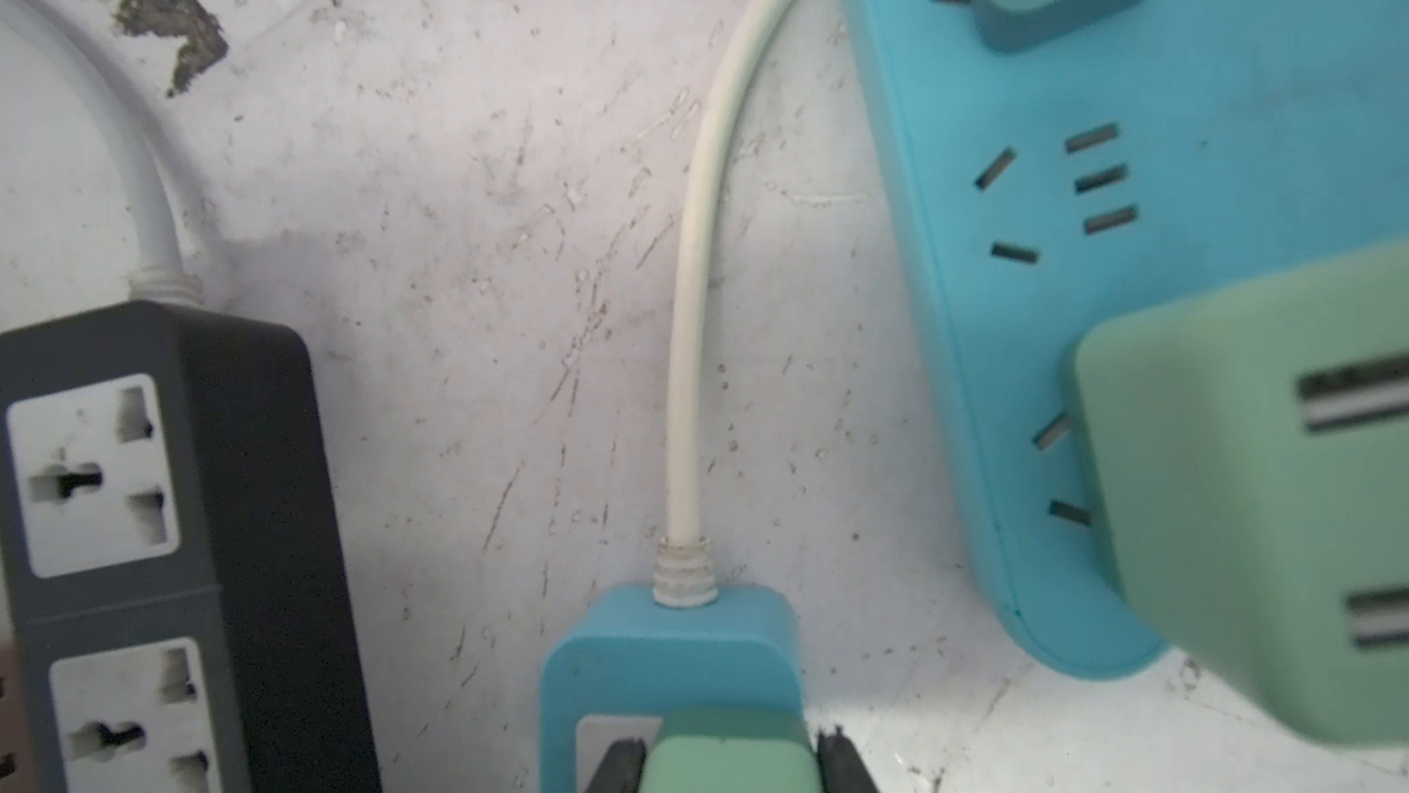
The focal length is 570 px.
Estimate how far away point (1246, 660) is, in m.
0.054
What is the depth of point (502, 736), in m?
0.139
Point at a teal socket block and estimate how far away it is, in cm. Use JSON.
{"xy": [1310, 414], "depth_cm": 4.9}
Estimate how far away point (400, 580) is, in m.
0.141
